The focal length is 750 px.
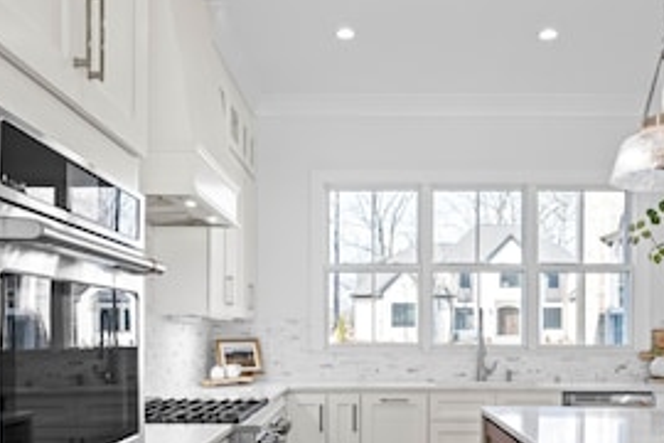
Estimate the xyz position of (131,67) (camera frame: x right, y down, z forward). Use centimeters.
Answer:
(-44, -33, 178)

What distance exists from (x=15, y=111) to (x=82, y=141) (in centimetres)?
29

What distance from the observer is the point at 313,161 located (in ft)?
17.7

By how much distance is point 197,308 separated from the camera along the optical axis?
384 centimetres

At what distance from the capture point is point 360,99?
536cm

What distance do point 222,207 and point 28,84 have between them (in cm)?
194

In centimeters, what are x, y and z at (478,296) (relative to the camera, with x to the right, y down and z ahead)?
(105, 55, 536)

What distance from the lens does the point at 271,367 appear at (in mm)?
5221

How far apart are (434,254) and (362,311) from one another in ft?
2.13

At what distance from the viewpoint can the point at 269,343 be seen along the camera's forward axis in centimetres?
524

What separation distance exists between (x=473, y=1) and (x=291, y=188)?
6.50ft

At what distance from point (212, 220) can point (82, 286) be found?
2023mm

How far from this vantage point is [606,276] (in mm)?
5326

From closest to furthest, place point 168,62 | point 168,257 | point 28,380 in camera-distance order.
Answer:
point 28,380 < point 168,62 < point 168,257

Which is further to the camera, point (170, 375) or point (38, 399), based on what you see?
point (170, 375)

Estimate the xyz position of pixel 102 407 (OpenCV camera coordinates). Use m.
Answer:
(-0.45, 0.37, 1.45)

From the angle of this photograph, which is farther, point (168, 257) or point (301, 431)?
point (301, 431)

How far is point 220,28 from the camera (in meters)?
4.08

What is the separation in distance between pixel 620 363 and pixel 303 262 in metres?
2.34

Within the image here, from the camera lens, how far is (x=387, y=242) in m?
5.43

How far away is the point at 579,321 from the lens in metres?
5.29

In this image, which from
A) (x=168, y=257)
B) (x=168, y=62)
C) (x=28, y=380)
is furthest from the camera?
(x=168, y=257)

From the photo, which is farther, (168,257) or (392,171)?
(392,171)
